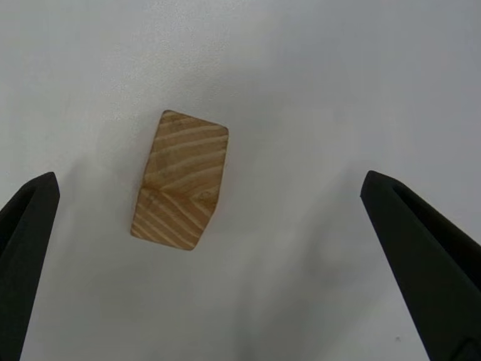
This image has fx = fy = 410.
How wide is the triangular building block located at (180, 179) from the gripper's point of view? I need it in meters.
0.025 m

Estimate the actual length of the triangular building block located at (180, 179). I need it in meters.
0.048 m

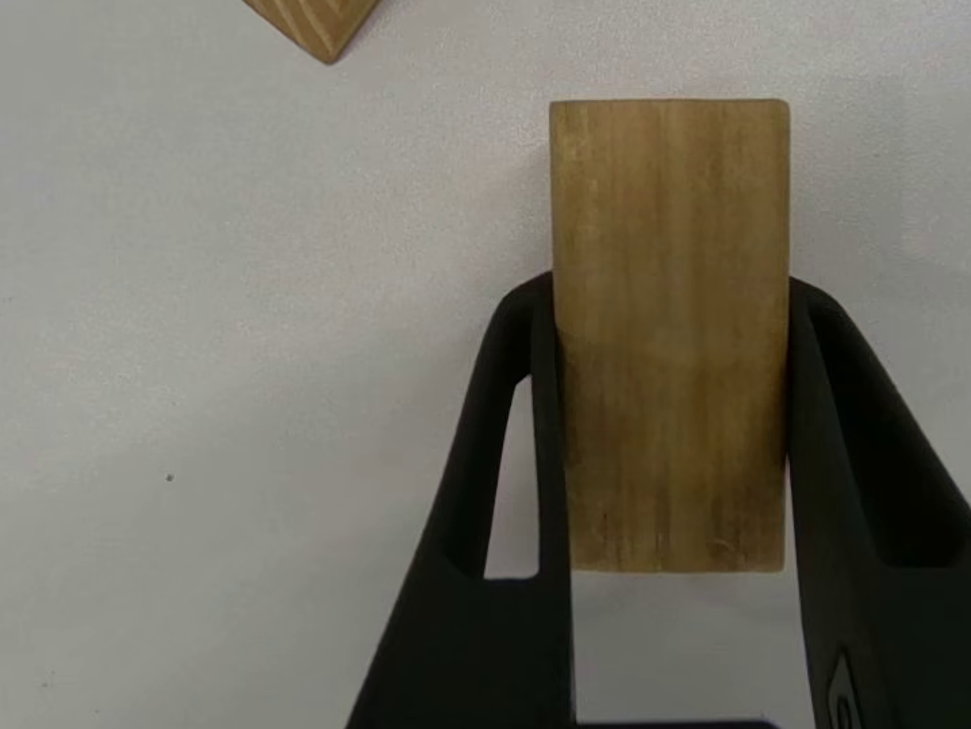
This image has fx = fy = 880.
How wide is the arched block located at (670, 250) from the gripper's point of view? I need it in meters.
0.028 m

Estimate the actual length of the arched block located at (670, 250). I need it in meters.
0.059 m

